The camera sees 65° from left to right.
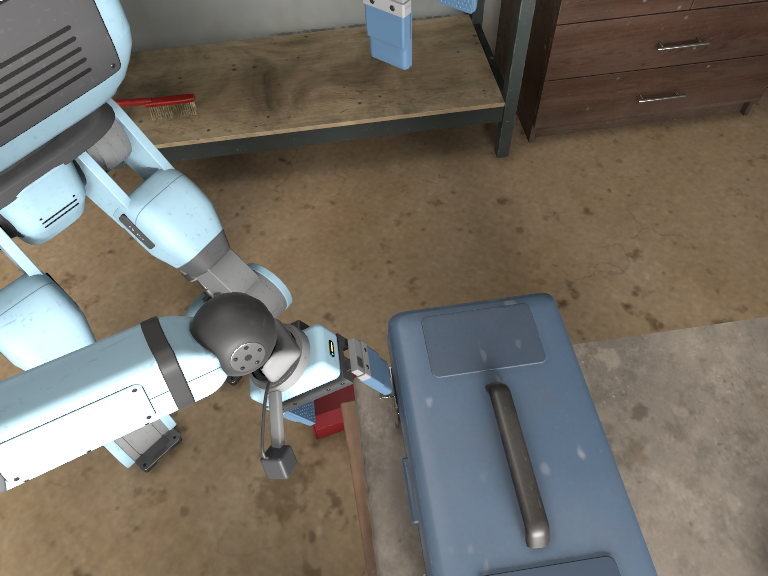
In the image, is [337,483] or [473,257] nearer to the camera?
[337,483]

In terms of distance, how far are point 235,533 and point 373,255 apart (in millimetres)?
918

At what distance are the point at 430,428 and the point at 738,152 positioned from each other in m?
2.076

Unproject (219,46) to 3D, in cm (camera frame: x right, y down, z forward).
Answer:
(-61.3, -90.0, 224.2)

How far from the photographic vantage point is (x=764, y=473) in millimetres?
763

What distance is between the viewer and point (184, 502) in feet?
4.987

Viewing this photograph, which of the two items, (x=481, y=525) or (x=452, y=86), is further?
(x=452, y=86)

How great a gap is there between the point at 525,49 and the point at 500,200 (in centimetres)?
49.0

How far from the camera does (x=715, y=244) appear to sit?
1.934 m

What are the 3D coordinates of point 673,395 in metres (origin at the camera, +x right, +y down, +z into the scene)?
(0.398, 0.148, 0.828)

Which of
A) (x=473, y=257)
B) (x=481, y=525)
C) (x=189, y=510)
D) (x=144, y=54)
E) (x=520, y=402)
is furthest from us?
(x=144, y=54)

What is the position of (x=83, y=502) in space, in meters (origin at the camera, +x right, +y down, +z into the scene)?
(-0.764, 0.545, 1.529)

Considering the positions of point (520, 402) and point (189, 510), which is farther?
point (189, 510)

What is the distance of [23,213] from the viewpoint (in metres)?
1.005

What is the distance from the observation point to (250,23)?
7.446ft

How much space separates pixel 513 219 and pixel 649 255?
44.3cm

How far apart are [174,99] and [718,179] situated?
6.144 ft

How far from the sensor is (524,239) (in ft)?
6.474

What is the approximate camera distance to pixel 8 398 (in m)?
0.469

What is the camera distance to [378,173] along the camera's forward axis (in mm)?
2174

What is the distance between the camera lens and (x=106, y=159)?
113.4cm

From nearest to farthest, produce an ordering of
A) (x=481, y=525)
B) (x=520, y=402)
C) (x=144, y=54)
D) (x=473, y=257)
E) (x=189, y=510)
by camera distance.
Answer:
(x=481, y=525) → (x=520, y=402) → (x=189, y=510) → (x=473, y=257) → (x=144, y=54)

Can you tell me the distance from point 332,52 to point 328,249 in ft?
2.506
